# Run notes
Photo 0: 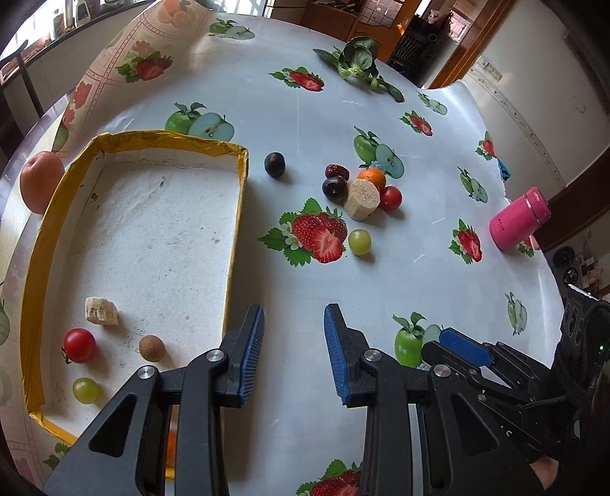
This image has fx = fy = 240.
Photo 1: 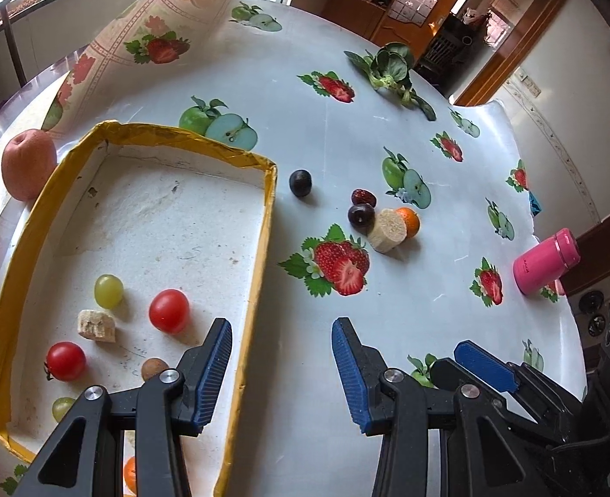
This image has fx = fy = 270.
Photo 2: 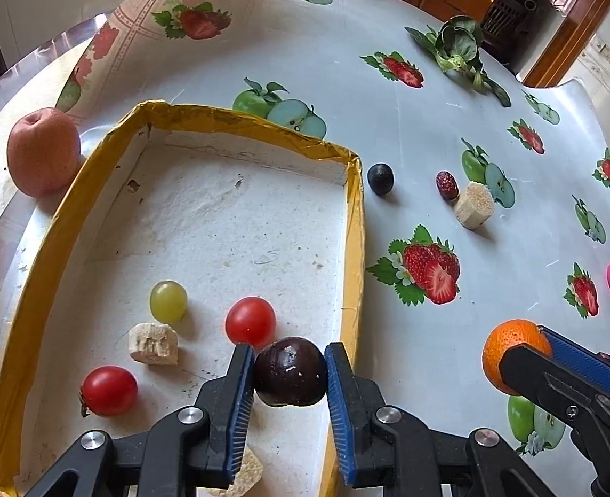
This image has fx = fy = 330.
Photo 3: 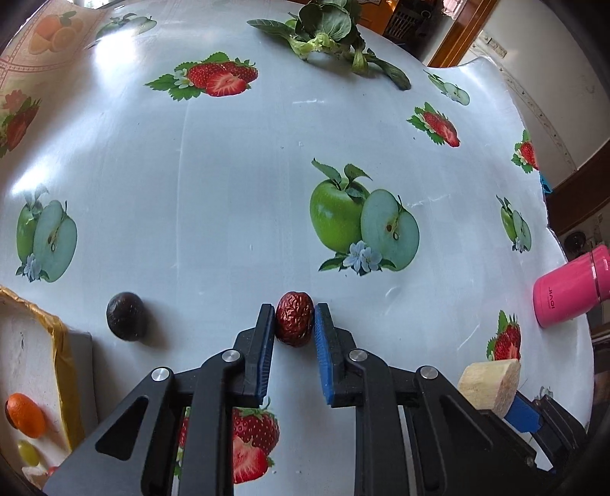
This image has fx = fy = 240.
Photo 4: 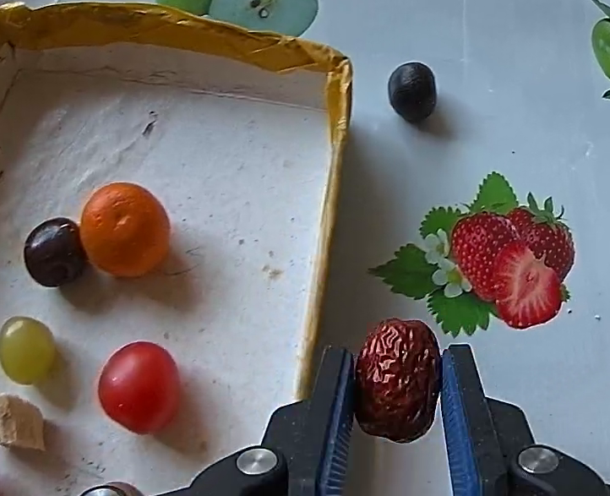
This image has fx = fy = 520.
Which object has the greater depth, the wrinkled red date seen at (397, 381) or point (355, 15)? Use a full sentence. Of the wrinkled red date seen at (397, 381) and point (355, 15), the more remote from the camera is point (355, 15).
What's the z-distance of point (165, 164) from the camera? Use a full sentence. The image puts point (165, 164) at a depth of 22.5 centimeters.
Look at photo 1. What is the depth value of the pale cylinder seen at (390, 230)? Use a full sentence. The camera sees the pale cylinder seen at (390, 230) at a depth of 26.5 centimeters.
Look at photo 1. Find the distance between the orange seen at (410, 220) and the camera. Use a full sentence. The camera depth at the orange seen at (410, 220) is 28.2 centimeters.
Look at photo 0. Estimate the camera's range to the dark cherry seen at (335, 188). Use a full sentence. The distance from the camera to the dark cherry seen at (335, 188) comes out to 24.5 centimeters.
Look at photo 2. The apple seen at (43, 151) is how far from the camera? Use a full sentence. Along the camera's viewing axis, the apple seen at (43, 151) is 18.1 centimeters out.
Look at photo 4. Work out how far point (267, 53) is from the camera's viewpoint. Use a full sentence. The image puts point (267, 53) at a depth of 21.6 centimeters.
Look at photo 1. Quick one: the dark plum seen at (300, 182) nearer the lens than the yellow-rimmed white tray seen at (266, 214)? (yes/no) no
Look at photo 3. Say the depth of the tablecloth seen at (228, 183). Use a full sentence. From the lens, the tablecloth seen at (228, 183) is about 13.7 centimeters away.
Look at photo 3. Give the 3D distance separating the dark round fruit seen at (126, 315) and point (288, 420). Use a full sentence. In the real scene, the dark round fruit seen at (126, 315) and point (288, 420) are separated by 10.6 centimeters, point to point.
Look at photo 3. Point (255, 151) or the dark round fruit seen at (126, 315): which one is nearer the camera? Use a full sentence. Of point (255, 151) and the dark round fruit seen at (126, 315), the one in front from the camera's view is the dark round fruit seen at (126, 315).
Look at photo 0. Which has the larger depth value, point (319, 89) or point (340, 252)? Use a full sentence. Depth comparison of point (319, 89) and point (340, 252): the farther is point (319, 89).
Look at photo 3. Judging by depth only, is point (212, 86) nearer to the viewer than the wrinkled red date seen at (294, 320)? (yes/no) no
